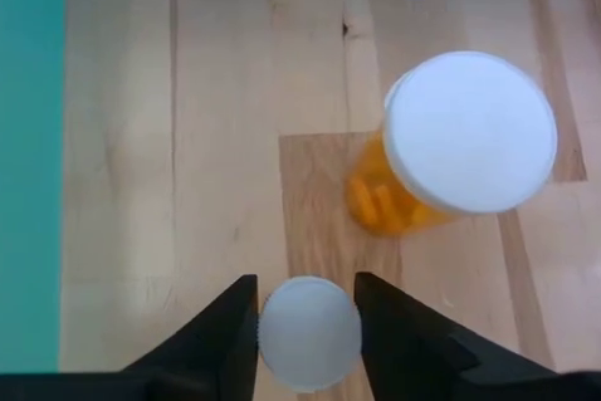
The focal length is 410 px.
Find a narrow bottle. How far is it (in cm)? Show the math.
Pixel: (308, 332)
Opposite edges: (309, 275), (309, 392)
Size in the image = 392 - 275 = 117 px
Actual size ≈ 2.6 cm
Distance from the camera = focal length × actual size / size in the image = 410 × 2.6 / 117 = 9.1 cm
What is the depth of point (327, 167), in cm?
17.1
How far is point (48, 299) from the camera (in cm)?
15.5
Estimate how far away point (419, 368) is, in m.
0.067
